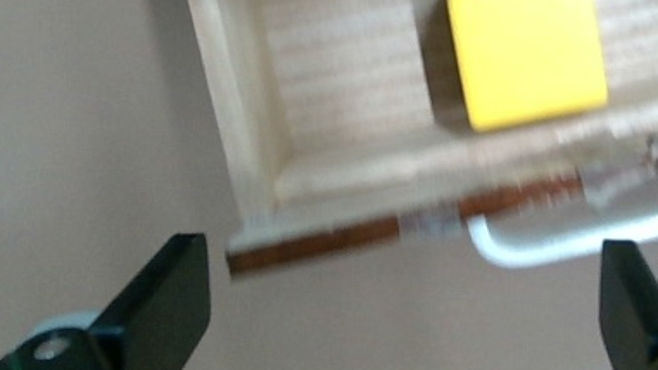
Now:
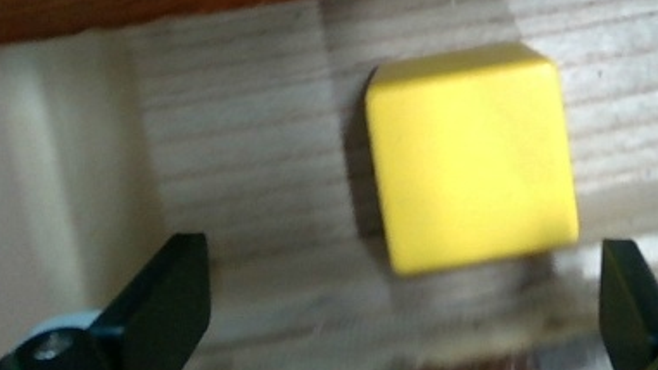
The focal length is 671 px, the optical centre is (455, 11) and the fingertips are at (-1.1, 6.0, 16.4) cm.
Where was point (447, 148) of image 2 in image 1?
[508, 34]
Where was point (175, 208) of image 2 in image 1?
[294, 105]
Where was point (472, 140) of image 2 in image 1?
[527, 28]
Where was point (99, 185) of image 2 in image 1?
[249, 76]
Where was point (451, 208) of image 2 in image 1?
[513, 78]
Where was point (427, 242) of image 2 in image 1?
[497, 106]
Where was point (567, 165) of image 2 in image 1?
[597, 45]
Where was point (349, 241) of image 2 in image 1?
[429, 123]
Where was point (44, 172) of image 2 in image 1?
[219, 57]
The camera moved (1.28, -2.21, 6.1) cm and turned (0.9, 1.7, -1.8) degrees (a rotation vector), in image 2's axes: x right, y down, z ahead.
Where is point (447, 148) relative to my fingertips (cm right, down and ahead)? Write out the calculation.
Same point in image 1: (508, 34)
Lens distortion: small
Without the rotation = (508, 34) rotated by (-0.9, -1.7, 1.8) degrees = (487, 46)
Disparity in y = 46 - 148 = -102 px
Pixels from centre = 46 - 11 = 35 px
Depth = (focal length * move down - pixels from centre * move ahead) / disparity = (671 * (-2.21) - 35 * 6.1) / (-102) = (-1482.91 - 213.5) / (-102) = -1696.41 / (-102) = 16.6 cm
Right of the camera = (x - centre x) * depth / focal length = (447 - 455) * 16.6 / 671 = -0.2 cm
Down from the camera = (y - centre y) * depth / focal length = (148 - 11) * 16.6 / 671 = 3.4 cm
Offset = (right, down, depth) - fingertips = (-0.2, 3.4, 16.6) - (-1.1, 6.0, 16.4) = (0.9, -2.6, 0.2) cm
Between the fingers? no
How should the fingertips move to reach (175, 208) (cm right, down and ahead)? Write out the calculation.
Same point in image 1: (294, 105)
Lens distortion: small
Without the rotation = (294, 105) rotated by (-0.9, -1.7, 1.8) degrees = (269, 111)
Disparity in y = 111 - 208 = -97 px
Pixels from centre = 111 - 11 = 100 px
Depth = (focal length * move down - pixels from centre * move ahead) / disparity = (671 * (-2.21) - 100 * 6.1) / (-97) = (-1482.91 - 610) / (-97) = -2092.91 / (-97) = 21.6 cm
Right of the camera ~ -9.1 cm
Down from the camera ~ 6.4 cm
Offset = (right, down, depth) - fingertips = (-9.1, 6.4, 21.6) - (-1.1, 6.0, 16.4) = (-8.0, 0.4, 5.2) cm
Between the fingers? no
